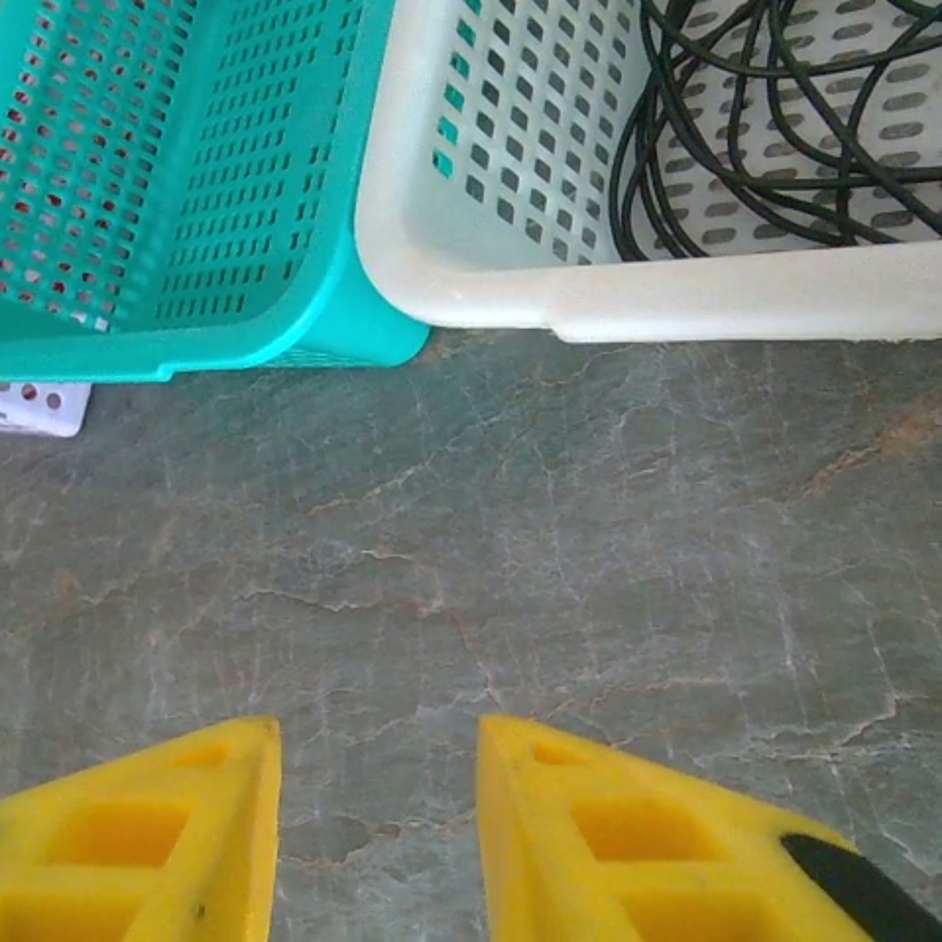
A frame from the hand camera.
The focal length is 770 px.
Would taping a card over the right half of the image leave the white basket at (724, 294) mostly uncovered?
no

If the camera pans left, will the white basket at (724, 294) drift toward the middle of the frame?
no

